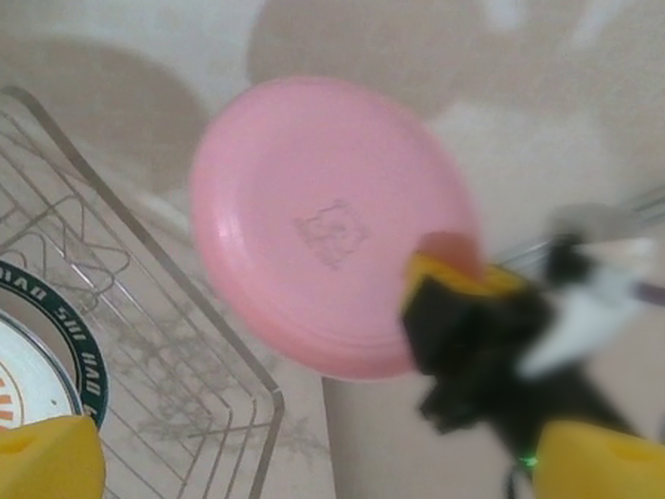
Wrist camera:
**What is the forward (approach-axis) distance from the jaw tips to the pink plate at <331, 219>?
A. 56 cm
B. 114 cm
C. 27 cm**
C.

